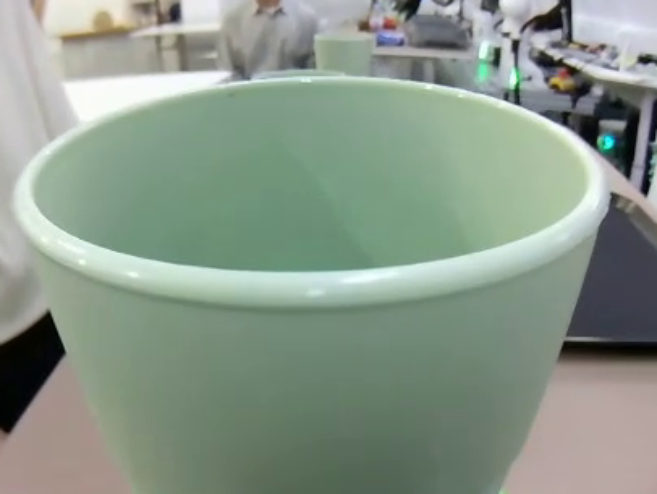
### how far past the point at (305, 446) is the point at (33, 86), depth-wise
549 mm

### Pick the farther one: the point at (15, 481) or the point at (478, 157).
the point at (15, 481)

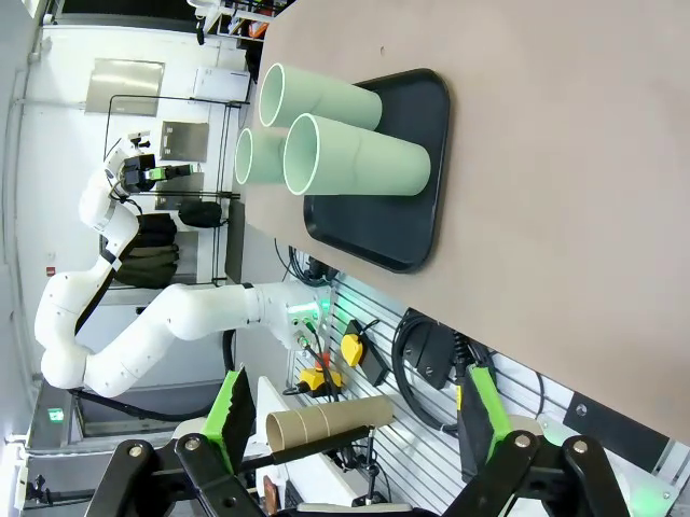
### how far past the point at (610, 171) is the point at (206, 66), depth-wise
3329 mm

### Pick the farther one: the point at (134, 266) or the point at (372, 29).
the point at (134, 266)

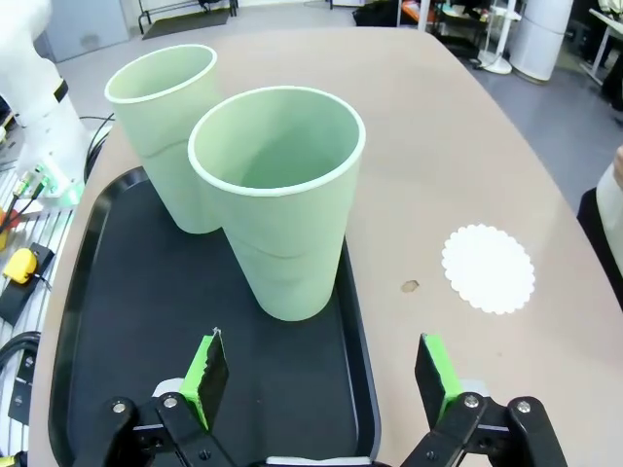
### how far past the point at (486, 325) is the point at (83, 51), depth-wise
2539 mm

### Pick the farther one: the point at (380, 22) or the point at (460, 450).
the point at (380, 22)

